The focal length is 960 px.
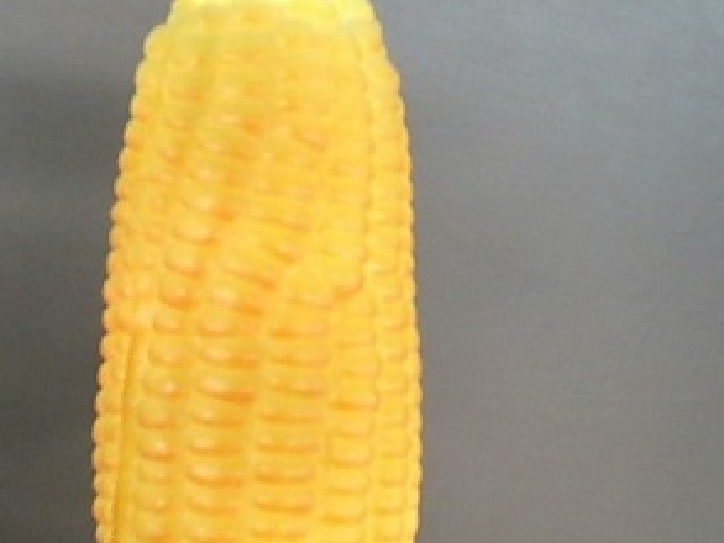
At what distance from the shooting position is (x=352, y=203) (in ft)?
0.370

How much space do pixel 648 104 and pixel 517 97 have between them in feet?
0.147

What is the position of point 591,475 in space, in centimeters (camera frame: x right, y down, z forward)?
(8.6, 7.7, 36.3)

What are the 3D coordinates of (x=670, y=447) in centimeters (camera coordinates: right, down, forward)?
(11.5, 6.6, 36.0)

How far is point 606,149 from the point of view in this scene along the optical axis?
0.337m

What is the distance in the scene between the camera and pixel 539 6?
0.326m

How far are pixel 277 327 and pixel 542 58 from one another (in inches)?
9.64

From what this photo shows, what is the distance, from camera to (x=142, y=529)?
113 mm

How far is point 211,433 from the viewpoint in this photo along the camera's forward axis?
10.9cm

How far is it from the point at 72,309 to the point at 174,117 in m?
0.253

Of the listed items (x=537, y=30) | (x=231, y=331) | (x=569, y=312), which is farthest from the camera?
(x=569, y=312)

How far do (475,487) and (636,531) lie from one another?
0.064m

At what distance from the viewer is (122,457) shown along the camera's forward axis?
0.379ft

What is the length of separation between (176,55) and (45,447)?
0.281 metres

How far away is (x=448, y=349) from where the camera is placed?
353mm

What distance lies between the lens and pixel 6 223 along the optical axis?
343 millimetres

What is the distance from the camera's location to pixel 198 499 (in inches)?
4.33

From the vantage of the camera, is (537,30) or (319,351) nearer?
(319,351)

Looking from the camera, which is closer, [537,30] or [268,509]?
[268,509]

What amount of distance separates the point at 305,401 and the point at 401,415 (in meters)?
0.013

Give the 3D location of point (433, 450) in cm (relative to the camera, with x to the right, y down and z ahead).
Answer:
(2.7, 6.8, 36.1)

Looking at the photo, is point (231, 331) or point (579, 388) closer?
point (231, 331)

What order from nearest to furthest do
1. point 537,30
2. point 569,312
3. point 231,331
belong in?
point 231,331, point 537,30, point 569,312
